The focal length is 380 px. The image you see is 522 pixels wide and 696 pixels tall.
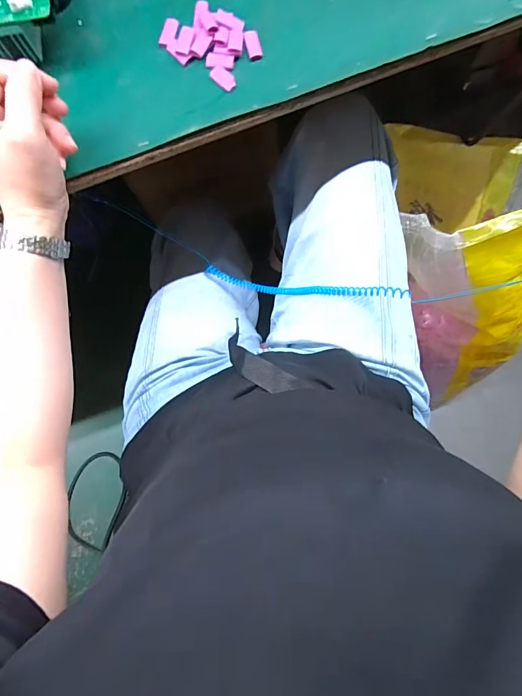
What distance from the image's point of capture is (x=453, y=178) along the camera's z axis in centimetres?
65.3

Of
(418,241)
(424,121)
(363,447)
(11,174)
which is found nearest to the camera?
(363,447)

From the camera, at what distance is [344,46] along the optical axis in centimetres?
34.1

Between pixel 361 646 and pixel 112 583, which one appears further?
pixel 112 583

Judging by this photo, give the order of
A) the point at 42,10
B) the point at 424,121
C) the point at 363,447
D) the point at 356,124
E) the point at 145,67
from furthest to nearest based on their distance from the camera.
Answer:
the point at 424,121, the point at 356,124, the point at 145,67, the point at 42,10, the point at 363,447

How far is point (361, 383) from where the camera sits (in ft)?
1.256

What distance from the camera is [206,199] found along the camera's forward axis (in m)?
0.900

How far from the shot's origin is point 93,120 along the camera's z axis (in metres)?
0.340

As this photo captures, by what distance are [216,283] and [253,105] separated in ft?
0.847

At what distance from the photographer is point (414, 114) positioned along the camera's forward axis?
1.169 metres

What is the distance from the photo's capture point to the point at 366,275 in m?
0.462

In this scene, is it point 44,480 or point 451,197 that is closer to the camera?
point 44,480

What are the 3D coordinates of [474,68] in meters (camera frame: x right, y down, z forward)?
(0.580, -0.758, 1.029)

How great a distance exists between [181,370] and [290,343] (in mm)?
148

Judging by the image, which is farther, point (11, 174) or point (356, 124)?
point (356, 124)

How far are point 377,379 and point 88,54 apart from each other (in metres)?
0.422

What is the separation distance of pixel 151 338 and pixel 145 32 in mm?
326

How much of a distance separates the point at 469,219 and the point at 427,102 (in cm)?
67.5

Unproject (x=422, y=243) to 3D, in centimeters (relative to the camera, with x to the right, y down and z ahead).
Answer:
(22.9, -14.8, 53.7)

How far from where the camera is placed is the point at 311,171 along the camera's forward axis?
475 mm

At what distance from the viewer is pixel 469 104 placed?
43.15 inches

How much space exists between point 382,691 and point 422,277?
54.4cm

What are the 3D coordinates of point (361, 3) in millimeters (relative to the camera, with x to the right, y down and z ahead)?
(92, -317, 350)
